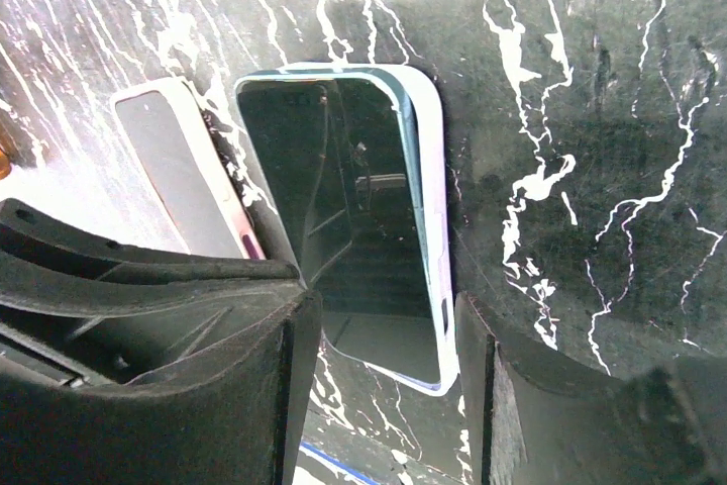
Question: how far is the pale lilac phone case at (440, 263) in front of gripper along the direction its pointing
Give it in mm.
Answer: 20 mm.

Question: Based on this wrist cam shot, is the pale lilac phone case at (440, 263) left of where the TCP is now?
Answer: No.

